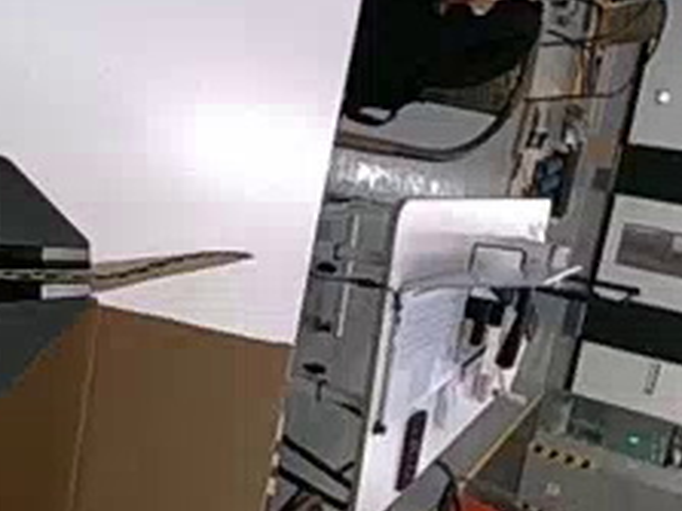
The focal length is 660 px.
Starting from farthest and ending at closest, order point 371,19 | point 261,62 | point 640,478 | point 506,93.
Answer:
1. point 640,478
2. point 506,93
3. point 371,19
4. point 261,62

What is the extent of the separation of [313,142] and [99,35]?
22.0cm

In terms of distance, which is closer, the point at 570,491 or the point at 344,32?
the point at 344,32

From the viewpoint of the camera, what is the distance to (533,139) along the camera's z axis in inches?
180.59

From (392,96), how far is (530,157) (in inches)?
144.50

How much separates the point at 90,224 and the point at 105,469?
172mm

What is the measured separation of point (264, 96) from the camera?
1.552 ft

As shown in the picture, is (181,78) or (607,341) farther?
(607,341)

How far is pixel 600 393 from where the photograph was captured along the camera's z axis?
929.1 centimetres

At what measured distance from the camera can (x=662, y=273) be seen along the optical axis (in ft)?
29.46

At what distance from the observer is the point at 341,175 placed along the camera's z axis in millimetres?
2604

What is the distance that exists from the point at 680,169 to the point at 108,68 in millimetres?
9775

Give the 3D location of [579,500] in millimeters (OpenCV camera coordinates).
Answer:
(2757, 2836, 7497)

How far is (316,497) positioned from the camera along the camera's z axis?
63.62 inches

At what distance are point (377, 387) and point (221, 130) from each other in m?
0.72

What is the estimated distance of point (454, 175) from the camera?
369.5 centimetres

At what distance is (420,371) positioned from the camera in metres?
1.24

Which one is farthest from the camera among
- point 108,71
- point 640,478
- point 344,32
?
point 640,478

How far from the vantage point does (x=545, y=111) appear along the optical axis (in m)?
4.63

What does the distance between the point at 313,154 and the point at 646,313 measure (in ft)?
31.38

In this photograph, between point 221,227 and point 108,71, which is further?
point 221,227

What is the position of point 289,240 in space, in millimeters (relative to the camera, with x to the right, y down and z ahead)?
(-42, -12, 542)

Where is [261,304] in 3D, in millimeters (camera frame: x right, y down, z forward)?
(-63, 39, 528)
